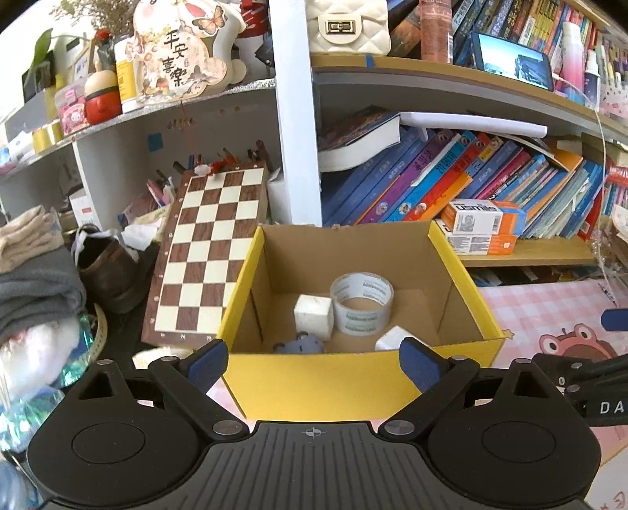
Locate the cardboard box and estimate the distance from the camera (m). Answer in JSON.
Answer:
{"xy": [353, 377], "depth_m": 0.222}

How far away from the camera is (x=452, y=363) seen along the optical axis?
0.092 meters

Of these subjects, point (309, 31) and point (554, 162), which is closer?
point (309, 31)

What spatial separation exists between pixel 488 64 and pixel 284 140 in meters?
0.321

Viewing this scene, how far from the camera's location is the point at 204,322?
329mm

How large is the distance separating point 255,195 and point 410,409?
0.382m

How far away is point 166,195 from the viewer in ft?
1.756

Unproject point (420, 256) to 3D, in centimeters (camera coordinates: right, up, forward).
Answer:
(15.1, 2.0, 40.1)

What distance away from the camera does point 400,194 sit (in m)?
0.444

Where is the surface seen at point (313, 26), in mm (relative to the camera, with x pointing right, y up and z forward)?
(-2, 285, 254)

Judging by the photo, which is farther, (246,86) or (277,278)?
(277,278)

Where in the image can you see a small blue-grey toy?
(300,347)

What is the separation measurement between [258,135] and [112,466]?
2.133ft

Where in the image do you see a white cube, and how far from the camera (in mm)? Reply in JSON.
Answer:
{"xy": [313, 316], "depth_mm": 338}

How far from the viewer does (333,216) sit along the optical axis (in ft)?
1.563

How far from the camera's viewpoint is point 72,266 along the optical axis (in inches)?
11.50

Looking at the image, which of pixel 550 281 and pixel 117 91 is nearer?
pixel 117 91

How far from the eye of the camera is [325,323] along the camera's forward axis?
0.341 meters

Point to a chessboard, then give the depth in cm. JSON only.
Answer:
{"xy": [208, 254], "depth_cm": 36.9}

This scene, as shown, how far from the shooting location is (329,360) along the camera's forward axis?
210 millimetres

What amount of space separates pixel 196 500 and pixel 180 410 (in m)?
0.033
